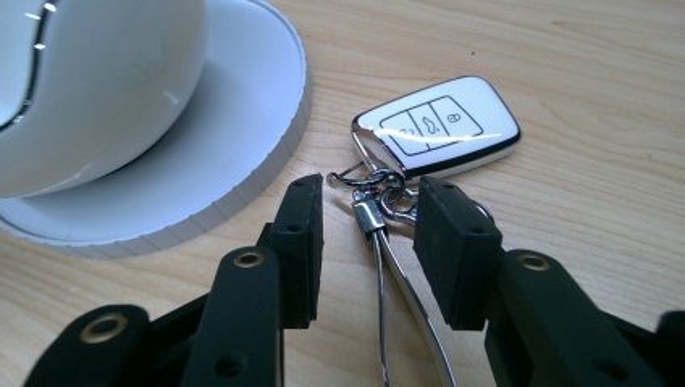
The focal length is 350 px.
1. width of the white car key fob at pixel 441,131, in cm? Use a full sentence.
In reality, the white car key fob at pixel 441,131 is 3.8 cm wide.
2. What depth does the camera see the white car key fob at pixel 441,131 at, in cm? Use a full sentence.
The distance from the camera to the white car key fob at pixel 441,131 is 14.6 cm.
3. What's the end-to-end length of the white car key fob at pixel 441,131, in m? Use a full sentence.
The actual length of the white car key fob at pixel 441,131 is close to 0.065 m.
